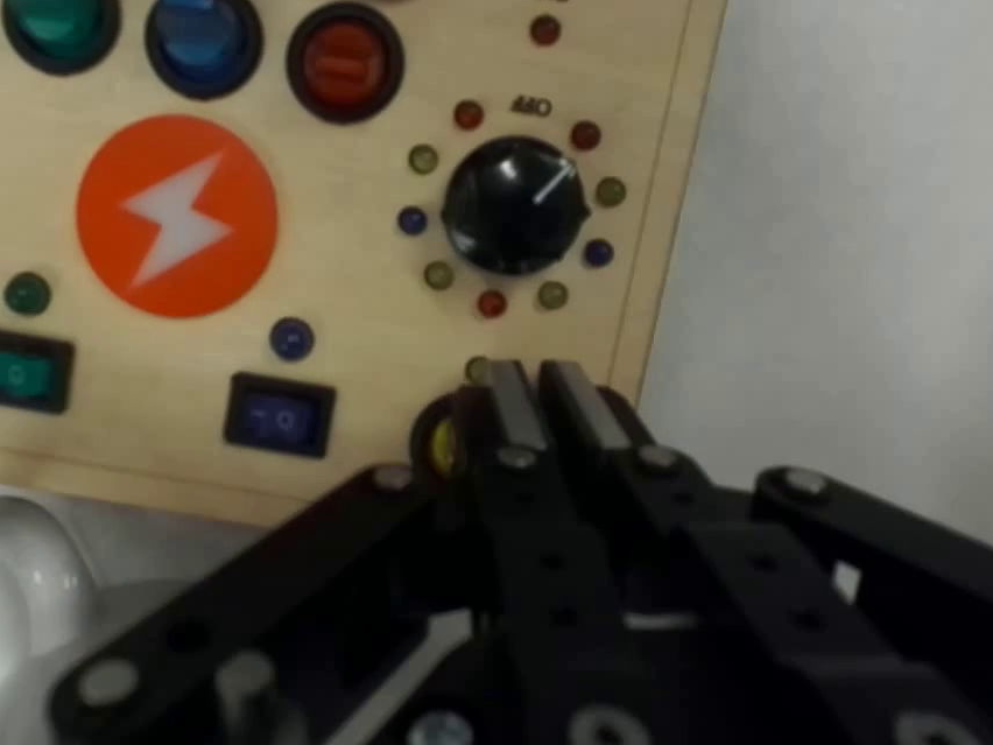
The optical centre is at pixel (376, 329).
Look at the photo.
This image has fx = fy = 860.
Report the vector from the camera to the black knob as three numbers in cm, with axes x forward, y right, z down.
(15.7, 2.6, -2.1)
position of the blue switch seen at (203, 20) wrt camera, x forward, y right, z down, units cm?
(15.4, -3.0, -5.5)
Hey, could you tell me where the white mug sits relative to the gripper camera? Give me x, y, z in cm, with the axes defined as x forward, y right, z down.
(19.0, -6.5, 6.4)
